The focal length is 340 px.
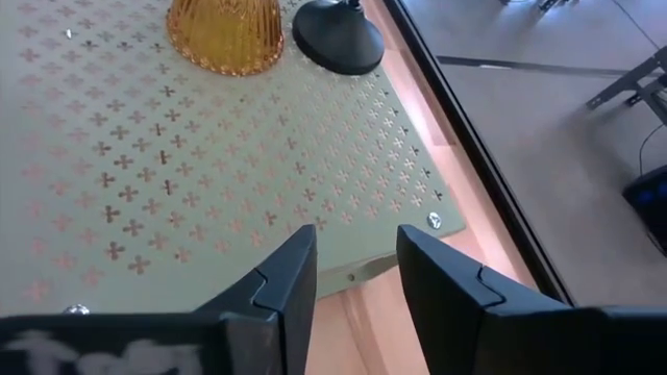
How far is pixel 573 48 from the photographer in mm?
2879

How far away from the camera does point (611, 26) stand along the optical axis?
11.153 feet

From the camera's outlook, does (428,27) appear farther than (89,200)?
Yes

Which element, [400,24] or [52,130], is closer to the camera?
[52,130]

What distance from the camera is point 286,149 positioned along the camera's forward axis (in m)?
0.184

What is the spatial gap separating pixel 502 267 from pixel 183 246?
0.349m

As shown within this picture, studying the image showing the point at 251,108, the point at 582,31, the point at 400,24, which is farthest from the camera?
the point at 582,31

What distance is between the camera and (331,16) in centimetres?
22.7

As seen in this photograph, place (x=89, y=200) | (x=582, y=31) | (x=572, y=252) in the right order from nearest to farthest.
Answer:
(x=89, y=200)
(x=572, y=252)
(x=582, y=31)

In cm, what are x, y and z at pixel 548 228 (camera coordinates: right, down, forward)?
(110.7, 21.4, 172.7)

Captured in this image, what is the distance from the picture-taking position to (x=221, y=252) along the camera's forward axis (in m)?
0.147

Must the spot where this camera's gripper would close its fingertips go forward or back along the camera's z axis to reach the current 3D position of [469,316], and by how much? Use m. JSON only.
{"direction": "back", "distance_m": 0.045}

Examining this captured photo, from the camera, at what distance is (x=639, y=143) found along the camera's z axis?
2.450 meters

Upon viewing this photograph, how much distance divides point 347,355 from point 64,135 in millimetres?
243

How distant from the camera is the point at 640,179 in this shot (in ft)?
6.728

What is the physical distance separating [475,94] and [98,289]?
2248 mm

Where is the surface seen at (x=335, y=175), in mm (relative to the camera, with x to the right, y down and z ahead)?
(1, -6, 187)

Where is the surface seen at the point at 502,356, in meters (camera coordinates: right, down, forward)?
(0.028, 0.028, 0.055)

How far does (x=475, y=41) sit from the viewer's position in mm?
2390

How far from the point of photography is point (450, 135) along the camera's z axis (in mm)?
452

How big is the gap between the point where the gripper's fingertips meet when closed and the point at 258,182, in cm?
7.9

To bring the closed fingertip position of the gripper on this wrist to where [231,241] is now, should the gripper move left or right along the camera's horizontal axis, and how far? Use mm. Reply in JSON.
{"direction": "left", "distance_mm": 55}

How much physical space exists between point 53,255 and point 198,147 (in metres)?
0.072

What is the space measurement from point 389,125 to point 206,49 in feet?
0.386

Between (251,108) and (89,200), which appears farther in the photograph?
(251,108)

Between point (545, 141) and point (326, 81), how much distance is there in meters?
2.299

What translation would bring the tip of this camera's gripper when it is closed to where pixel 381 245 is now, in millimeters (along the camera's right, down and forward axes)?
(15, 12, 68)
